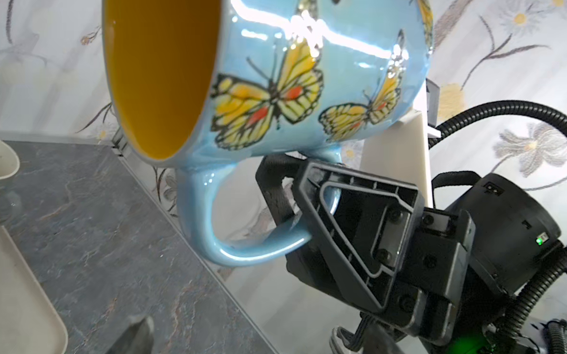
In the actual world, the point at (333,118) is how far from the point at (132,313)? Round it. My estimate is 49cm.
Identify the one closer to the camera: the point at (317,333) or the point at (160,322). The point at (160,322).
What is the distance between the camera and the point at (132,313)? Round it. Its depth is about 48cm.
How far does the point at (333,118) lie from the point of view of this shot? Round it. That's 11cm.
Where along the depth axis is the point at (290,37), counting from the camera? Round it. I'd say 8cm.
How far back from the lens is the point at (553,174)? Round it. I'd say 63cm.
